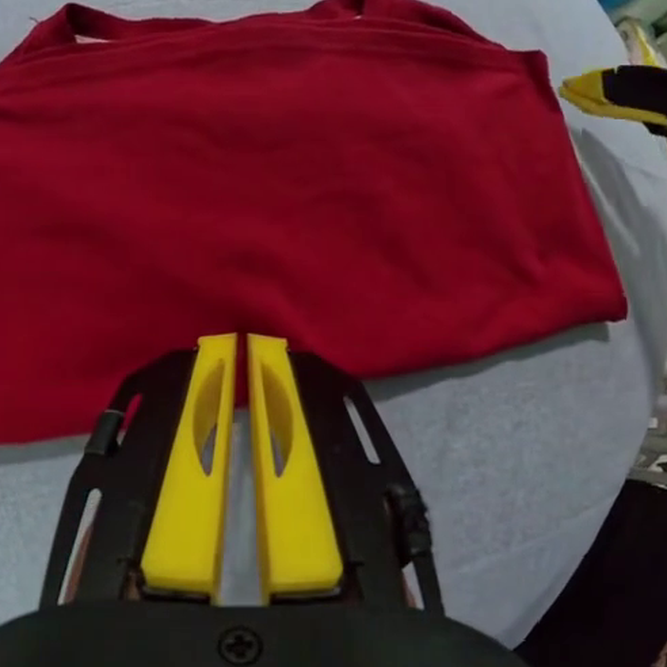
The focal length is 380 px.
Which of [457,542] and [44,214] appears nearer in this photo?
[44,214]

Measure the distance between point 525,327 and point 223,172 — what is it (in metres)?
0.18

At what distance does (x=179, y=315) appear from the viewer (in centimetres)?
15.7

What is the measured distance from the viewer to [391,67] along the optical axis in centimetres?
19.9

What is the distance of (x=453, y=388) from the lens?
0.673 feet

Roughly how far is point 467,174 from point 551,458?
18.4cm

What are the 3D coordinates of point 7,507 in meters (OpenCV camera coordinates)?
(-0.160, 0.090, 0.132)

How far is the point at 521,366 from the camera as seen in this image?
0.22 meters

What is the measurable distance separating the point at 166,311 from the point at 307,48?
164 mm

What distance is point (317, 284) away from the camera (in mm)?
179

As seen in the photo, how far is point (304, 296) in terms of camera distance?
17.7 centimetres

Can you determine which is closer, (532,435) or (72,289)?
(72,289)

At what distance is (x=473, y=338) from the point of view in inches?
8.00

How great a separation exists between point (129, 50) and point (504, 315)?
0.25 metres

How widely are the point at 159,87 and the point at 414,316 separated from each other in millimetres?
172

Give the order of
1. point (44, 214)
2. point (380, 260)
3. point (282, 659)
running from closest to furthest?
point (282, 659), point (44, 214), point (380, 260)

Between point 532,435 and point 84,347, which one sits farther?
point 532,435

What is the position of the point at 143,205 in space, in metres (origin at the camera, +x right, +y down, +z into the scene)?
(-0.082, -0.059, 0.151)

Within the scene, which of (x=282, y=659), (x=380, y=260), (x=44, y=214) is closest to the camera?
(x=282, y=659)

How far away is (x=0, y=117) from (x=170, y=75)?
0.09 m

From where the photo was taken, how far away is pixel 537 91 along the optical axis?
24.2 cm

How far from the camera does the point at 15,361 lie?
0.13 metres

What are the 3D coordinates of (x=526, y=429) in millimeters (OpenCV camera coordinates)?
(123, 57, 224)
